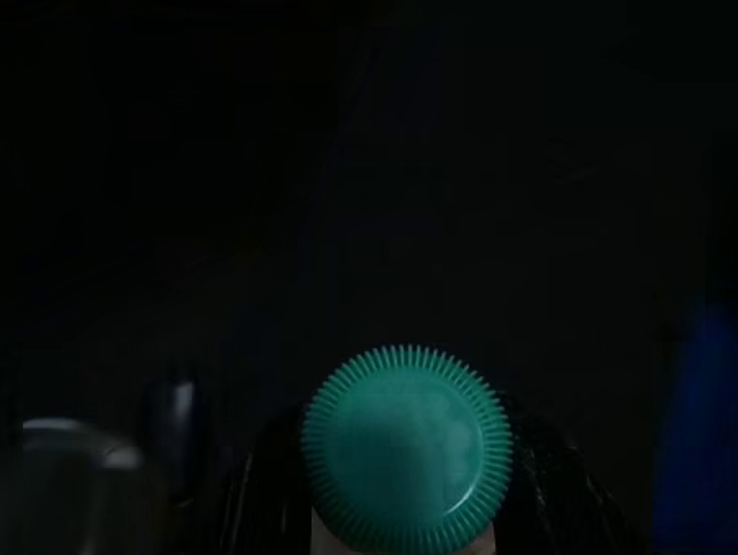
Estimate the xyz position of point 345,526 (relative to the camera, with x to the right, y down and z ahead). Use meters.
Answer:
(-0.003, 0.031, 0.081)

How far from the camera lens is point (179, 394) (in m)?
0.57

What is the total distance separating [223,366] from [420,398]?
0.52 metres

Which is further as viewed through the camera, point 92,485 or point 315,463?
point 92,485

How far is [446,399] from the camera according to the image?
82 mm

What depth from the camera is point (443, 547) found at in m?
0.08

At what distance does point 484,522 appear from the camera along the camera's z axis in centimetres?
7.9

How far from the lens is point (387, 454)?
81 mm

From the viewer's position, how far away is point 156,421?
0.55 meters

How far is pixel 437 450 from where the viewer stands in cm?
8.0

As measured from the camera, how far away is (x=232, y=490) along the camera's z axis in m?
0.08

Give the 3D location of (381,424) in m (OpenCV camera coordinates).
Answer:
(0.001, 0.018, 0.082)

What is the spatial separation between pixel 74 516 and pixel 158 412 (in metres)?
0.32

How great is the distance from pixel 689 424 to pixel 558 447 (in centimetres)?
53.4

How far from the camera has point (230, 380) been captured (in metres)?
0.58

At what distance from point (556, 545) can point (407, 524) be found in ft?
0.06

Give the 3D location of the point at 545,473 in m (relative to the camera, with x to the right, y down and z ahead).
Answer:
(0.021, 0.024, 0.080)
